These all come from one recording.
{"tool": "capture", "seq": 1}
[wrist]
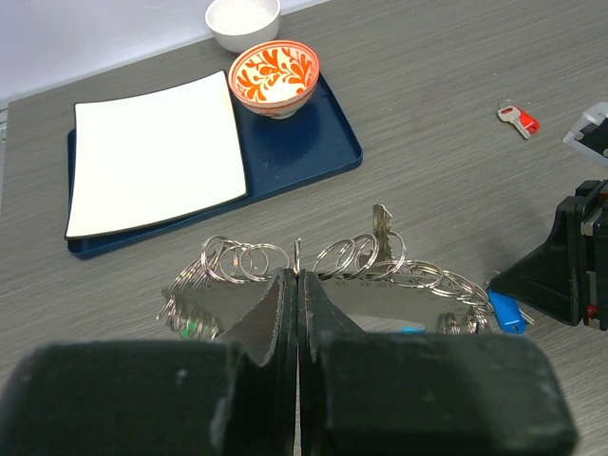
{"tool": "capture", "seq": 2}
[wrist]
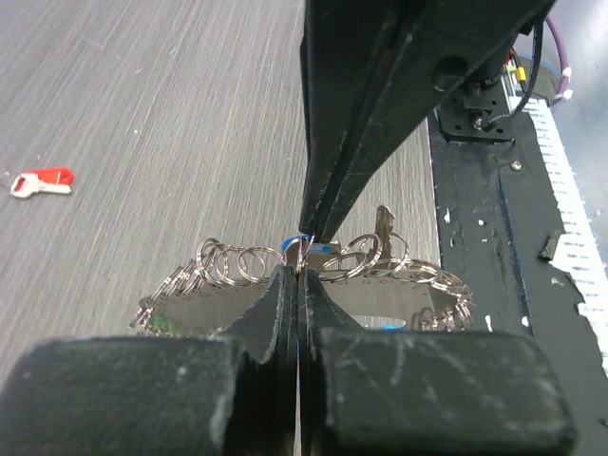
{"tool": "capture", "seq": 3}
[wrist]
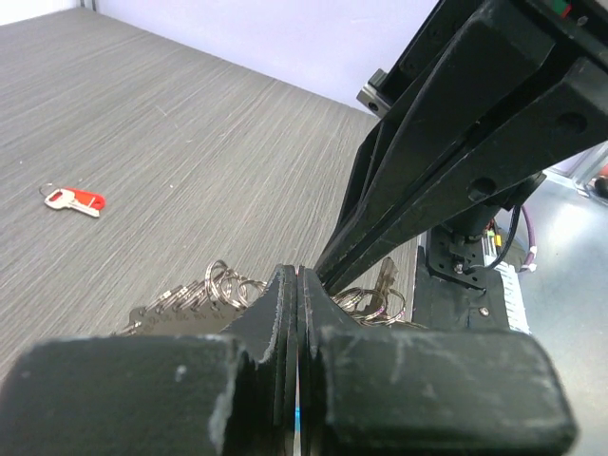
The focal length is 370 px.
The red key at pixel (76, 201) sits 0.361 metres from the camera.
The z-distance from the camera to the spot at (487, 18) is 0.094 metres.
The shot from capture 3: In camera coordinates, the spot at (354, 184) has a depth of 0.185 metres.
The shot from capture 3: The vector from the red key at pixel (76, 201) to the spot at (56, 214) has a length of 0.022 metres.
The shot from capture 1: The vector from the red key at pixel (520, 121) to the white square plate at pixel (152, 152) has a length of 0.452 metres.
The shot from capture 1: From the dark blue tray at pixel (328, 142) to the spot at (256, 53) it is 0.153 metres.
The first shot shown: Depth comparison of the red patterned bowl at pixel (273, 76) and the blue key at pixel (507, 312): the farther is the red patterned bowl.
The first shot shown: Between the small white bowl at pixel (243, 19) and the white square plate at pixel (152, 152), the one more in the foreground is the white square plate.
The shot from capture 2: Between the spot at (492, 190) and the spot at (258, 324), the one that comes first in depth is the spot at (258, 324).
